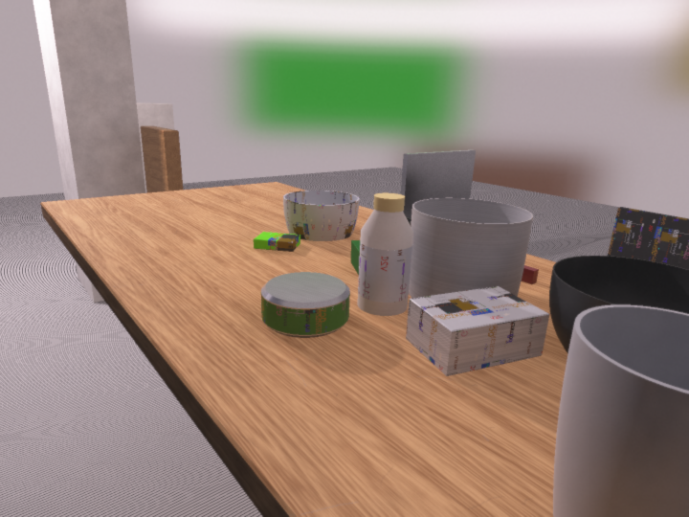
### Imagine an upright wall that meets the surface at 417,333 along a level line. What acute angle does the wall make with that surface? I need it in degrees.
0

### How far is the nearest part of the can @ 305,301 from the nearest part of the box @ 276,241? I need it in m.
0.171

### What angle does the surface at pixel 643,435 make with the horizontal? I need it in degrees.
88

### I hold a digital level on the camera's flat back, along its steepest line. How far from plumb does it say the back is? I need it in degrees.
19

